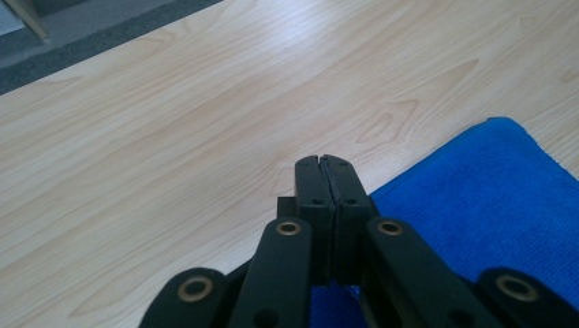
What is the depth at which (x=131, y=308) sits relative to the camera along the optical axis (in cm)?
15.9

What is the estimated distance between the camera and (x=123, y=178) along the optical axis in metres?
0.194

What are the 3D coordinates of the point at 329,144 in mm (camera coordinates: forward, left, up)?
(205, -27, 14)

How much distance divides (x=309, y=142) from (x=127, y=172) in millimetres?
123

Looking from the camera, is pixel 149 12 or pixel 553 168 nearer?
pixel 553 168

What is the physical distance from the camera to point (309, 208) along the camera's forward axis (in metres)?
0.081

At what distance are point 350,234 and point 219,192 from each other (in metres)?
0.124

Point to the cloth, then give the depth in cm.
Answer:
[492, 198], 18.4 cm

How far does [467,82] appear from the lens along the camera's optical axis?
0.753 ft

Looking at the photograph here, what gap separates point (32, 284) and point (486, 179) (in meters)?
0.278

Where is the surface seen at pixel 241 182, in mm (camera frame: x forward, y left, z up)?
(192, 32, -12)

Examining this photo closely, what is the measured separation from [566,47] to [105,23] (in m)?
1.355

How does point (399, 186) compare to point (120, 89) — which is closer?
point (399, 186)

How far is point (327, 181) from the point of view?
0.097 meters

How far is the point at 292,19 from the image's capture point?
0.864 ft

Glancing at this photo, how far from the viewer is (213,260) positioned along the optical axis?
0.170m

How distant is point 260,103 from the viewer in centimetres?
22.1

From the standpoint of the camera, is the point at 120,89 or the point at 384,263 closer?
the point at 384,263
